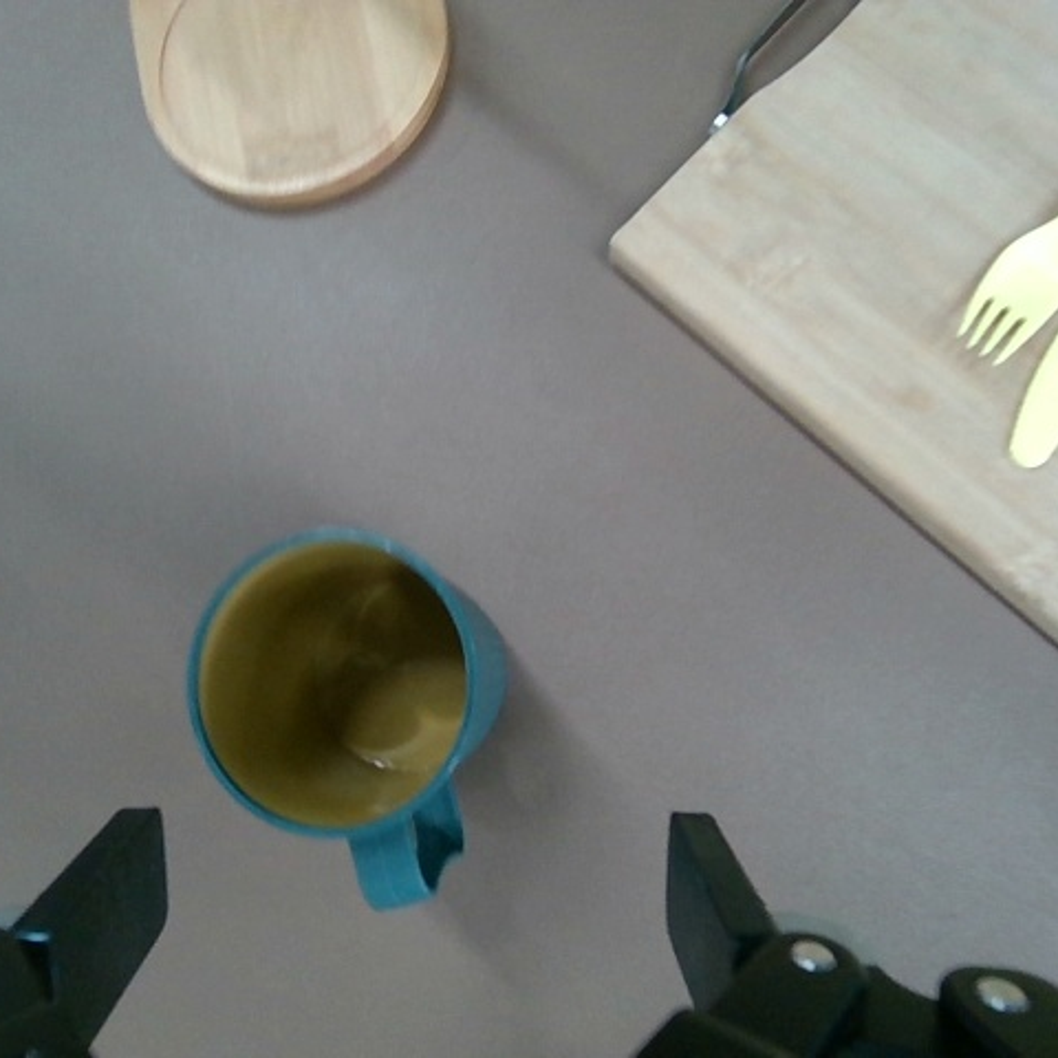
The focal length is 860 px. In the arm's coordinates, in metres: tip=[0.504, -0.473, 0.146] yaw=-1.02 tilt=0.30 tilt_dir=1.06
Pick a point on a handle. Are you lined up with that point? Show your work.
Handle: at (402, 860)
Where the gripper would land: (507, 777)
Gap right in the picture ≈ -0.021 m
Gap up in the picture ≈ -0.014 m
Picture right, in the arm's axes = (cos(yaw), sin(yaw)) = (cos(-1.02), sin(-1.02)) = (0.523, -0.852)
Picture up, in the arm's axes = (-sin(yaw), cos(yaw)) = (0.852, 0.523)
Move = gap right · picture right + gap up · picture up = -0.021 · (0.523, -0.852) + (-0.014) · (0.852, 0.523) = (-0.023, 0.011) m
Target = tip + move = (0.504, -0.473) + (-0.023, 0.011) = (0.481, -0.462) m
Distance to move = √((-0.023)² + 0.011²) = 0.025 m
Lined up (within 0.02 m)? 0.025 ≥ 0.02, so no
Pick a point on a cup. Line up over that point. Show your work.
Cup: at (347, 677)
Where the gripper would land: (507, 777)
Gap right in the picture ≈ -0.061 m
Gap up in the picture ≈ 0.038 m
Picture right, in the arm's axes = (cos(yaw), sin(yaw)) = (cos(-1.02), sin(-1.02)) = (0.523, -0.852)
Picture up, in the arm's axes = (-sin(yaw), cos(yaw)) = (0.852, 0.523)
Move = gap right · picture right + gap up · picture up = -0.061 · (0.523, -0.852) + 0.038 · (0.852, 0.523) = (0.000, 0.072) m
Target = tip + move = (0.504, -0.473) + (0.000, 0.072) = (0.504, -0.401) m
Distance to move = √(0.000² + 0.072²) = 0.072 m
Lined up already (within 0.02 m)? 0.072 ≥ 0.02, so no
